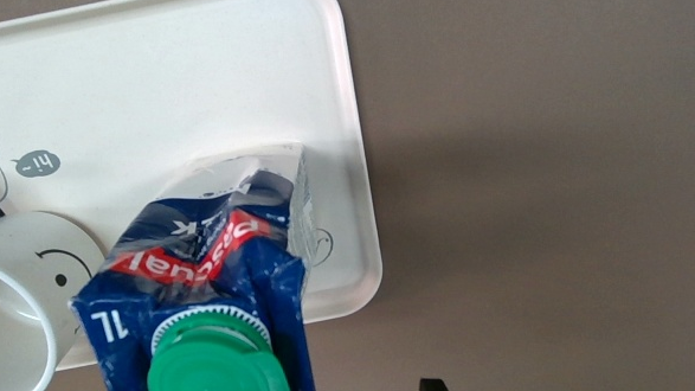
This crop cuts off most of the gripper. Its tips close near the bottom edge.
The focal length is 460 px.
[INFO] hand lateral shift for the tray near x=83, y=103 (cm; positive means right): -13
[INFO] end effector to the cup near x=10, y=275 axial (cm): 6
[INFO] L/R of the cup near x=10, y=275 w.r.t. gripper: left
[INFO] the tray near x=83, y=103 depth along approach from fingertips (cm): 13
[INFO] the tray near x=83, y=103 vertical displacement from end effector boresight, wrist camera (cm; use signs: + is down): -12
